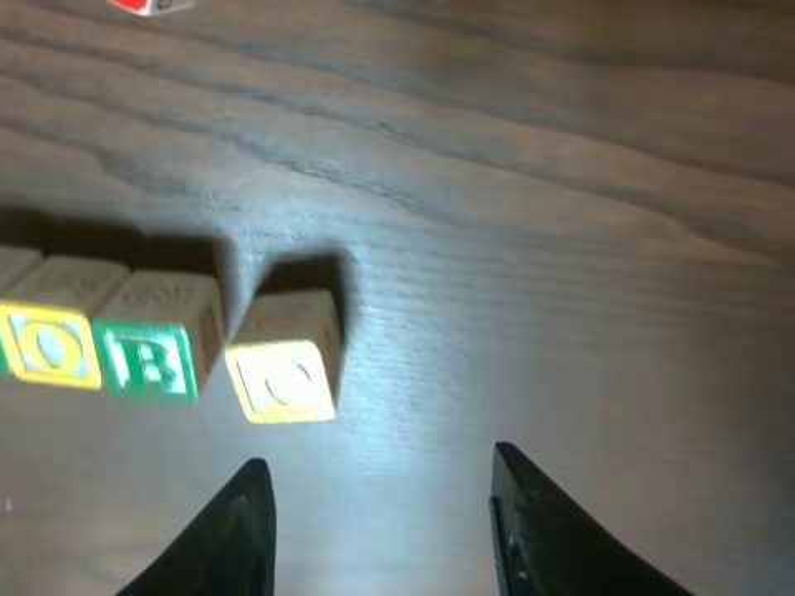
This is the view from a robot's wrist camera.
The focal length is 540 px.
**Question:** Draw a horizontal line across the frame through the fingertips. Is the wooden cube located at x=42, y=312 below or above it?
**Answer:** The wooden cube located at x=42, y=312 appears above the fingertips in the frame.

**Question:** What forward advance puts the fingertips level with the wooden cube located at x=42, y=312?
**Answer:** That'd be 0.070 m.

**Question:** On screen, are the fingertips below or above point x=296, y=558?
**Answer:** The fingertips appear above point x=296, y=558 in the picture.

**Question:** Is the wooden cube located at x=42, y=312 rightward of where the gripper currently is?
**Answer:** no

